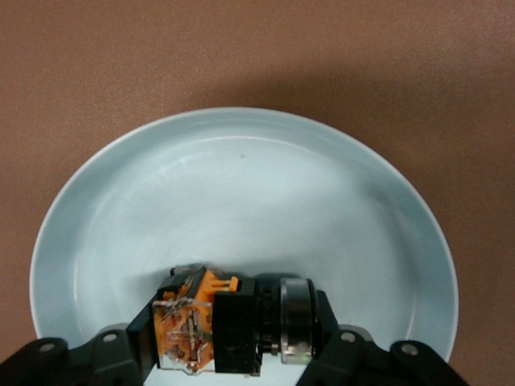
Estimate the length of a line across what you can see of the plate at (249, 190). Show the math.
True size ≈ 16.1 cm
Edge pixels: (42, 223), (443, 236)
Size in the image = √((443 - 42)² + (236 - 223)²) = 401 px
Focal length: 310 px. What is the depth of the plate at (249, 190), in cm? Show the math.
Distance = focal length × true size / size in the image = 310 × 16.1 / 401 = 12.4 cm
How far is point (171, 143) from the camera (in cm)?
12.8
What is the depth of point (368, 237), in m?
0.137
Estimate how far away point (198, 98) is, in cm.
13.2
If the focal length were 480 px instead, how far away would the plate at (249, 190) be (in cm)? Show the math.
Distance = focal length × true size / size in the image = 480 × 16.1 / 401 = 19.3 cm
